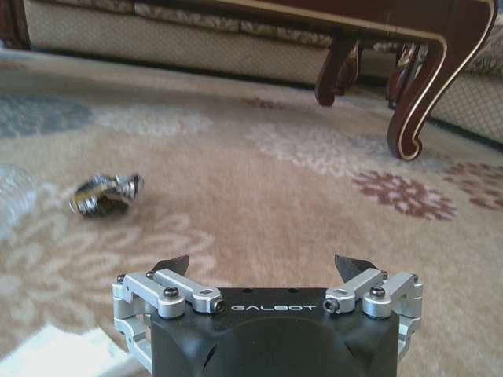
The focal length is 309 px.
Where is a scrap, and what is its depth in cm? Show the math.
Pixel: (104, 195)
Edge pixels: (71, 197), (137, 193)
Size in pixels = √((137 − 71)² + (197 − 193)²) = 66 px
True size ≈ 8.6 cm
Distance from the camera = focal length × true size / size in pixels = 309 × 8.6 / 66 = 40.3 cm
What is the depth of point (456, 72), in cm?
77.1
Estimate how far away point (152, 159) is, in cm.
61.9
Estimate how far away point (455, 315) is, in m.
0.35
